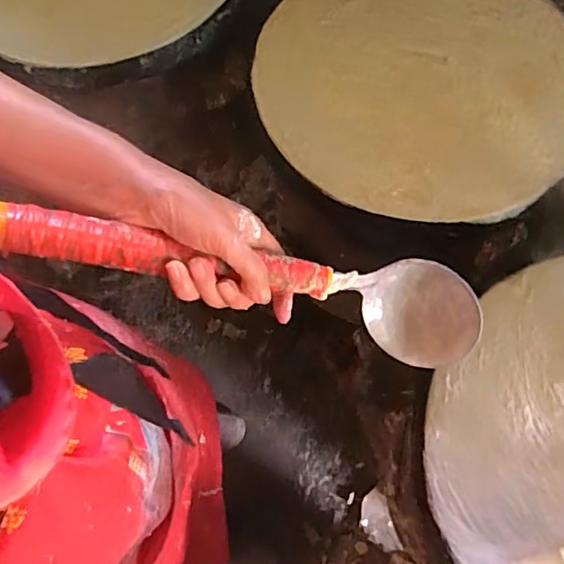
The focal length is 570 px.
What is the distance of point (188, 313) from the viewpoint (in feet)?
4.41

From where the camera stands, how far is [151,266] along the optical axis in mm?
379

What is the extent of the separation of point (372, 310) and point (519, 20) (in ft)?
1.45

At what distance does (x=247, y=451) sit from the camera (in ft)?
4.38

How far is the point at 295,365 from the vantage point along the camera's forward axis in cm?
131.8

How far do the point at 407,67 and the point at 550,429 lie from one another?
0.42m

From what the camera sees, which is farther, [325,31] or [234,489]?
[234,489]

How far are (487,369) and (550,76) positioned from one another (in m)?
0.36

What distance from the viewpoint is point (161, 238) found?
14.97 inches

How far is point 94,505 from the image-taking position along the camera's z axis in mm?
376

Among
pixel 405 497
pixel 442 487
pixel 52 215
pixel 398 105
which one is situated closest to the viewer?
pixel 52 215

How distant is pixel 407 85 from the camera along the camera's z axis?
2.121 ft

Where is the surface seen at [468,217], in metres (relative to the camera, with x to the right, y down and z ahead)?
(0.196, -0.067, 0.593)

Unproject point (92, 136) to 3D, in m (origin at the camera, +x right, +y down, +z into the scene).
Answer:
(-0.121, -0.093, 0.373)

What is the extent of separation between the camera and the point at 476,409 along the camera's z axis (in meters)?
0.51

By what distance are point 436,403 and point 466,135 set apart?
292mm

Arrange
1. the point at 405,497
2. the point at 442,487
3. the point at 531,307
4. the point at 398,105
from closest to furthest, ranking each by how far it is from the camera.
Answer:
the point at 442,487
the point at 531,307
the point at 398,105
the point at 405,497

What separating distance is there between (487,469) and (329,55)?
481 millimetres

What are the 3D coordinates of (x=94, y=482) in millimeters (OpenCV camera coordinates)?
(-121, 129, 372)

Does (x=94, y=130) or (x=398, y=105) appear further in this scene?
(x=398, y=105)

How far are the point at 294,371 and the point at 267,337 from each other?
0.10 m

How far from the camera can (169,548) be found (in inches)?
20.79

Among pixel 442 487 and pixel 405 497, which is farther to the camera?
pixel 405 497
